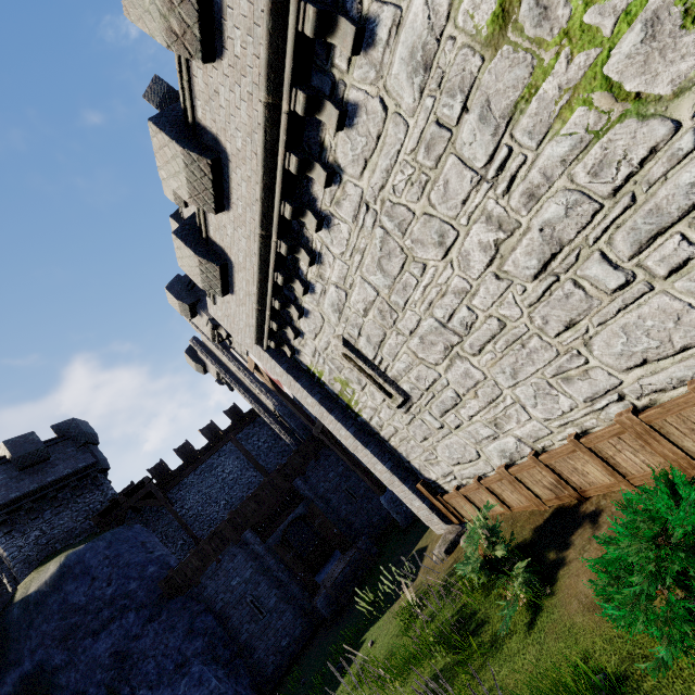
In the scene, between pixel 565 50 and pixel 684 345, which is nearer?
pixel 565 50

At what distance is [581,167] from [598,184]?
27 cm

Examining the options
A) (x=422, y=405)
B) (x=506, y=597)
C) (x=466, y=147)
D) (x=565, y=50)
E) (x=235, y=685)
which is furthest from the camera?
(x=235, y=685)

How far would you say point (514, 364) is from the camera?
19.7 ft

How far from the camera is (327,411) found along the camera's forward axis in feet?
35.8

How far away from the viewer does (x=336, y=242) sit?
721 cm

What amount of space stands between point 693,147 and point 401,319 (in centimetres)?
466

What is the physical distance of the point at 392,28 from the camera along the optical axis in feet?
14.5

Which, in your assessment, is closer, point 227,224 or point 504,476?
point 504,476

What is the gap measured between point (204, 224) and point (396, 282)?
18.9ft

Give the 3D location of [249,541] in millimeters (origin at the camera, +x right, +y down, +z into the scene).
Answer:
(-4304, 8489, 15219)

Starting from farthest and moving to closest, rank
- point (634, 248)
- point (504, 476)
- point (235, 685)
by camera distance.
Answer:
point (235, 685) > point (504, 476) > point (634, 248)

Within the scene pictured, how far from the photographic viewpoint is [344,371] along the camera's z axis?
32.3 feet

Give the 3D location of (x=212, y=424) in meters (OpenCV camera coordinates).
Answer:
(-9.94, 5.63, 25.55)

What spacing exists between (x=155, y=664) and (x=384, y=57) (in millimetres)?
17773

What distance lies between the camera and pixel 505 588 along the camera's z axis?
574 cm

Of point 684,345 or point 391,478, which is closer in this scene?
point 684,345

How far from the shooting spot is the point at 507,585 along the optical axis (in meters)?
5.59

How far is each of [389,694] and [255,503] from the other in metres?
10.9

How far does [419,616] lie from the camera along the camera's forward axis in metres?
7.22

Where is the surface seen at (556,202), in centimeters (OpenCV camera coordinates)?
(258, -179, 429)

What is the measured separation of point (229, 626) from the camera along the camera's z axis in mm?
13672

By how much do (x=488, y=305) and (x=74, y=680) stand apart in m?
17.3
